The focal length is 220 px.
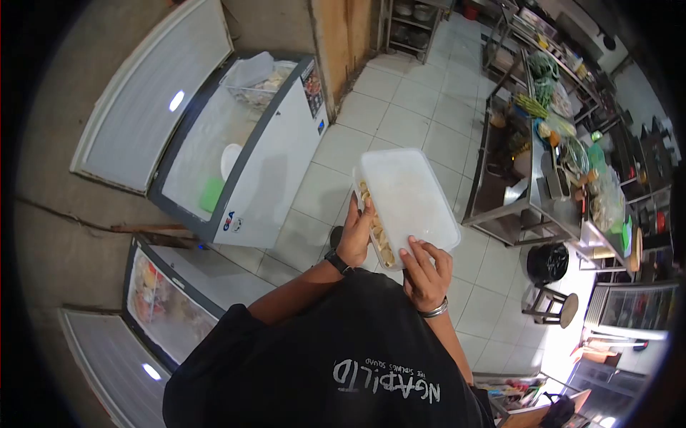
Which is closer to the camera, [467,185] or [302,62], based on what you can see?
[302,62]

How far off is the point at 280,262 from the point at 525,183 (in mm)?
2039

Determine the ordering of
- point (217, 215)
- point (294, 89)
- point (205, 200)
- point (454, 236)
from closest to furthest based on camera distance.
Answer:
point (454, 236) → point (217, 215) → point (294, 89) → point (205, 200)

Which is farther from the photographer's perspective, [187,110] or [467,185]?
[467,185]

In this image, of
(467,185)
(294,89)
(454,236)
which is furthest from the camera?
(467,185)

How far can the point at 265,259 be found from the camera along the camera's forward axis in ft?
4.824

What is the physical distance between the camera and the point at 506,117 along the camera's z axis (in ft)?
4.397

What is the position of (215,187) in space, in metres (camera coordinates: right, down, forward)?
(-0.860, -0.176, 1.196)

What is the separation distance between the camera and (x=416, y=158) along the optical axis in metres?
0.450

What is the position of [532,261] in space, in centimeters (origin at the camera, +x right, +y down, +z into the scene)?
(149.6, 38.6, 133.1)

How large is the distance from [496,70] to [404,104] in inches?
51.20

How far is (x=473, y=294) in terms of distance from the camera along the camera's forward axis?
1.362m

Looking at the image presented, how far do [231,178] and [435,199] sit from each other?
78.5cm

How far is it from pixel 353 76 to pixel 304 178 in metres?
1.022

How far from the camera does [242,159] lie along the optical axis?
32.81 inches

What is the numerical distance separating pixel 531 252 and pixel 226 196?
2.127m

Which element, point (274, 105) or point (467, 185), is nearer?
point (274, 105)

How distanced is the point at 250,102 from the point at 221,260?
109.7 cm

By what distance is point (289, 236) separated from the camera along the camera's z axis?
1469 mm

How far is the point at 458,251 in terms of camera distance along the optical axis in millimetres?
1455

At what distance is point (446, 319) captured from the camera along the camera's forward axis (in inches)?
14.73

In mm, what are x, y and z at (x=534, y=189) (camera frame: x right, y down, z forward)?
(858, -122, 758)

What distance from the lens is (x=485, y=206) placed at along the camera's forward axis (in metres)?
1.397
